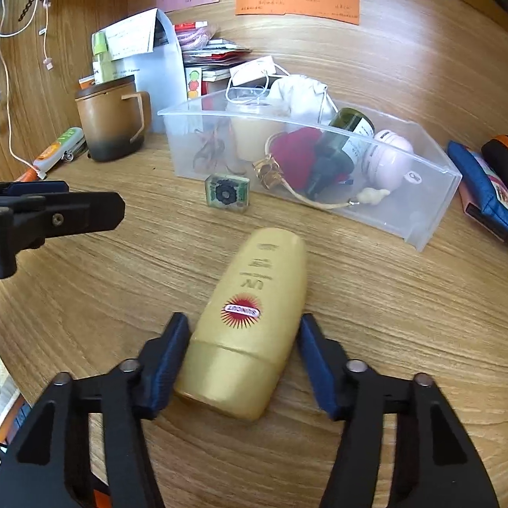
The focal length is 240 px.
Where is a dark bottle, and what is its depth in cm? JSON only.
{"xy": [337, 152], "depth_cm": 15.0}
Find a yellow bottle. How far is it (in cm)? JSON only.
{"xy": [241, 341], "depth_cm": 9.2}
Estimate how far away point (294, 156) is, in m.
0.170
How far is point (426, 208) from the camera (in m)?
0.141
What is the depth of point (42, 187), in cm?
13.1
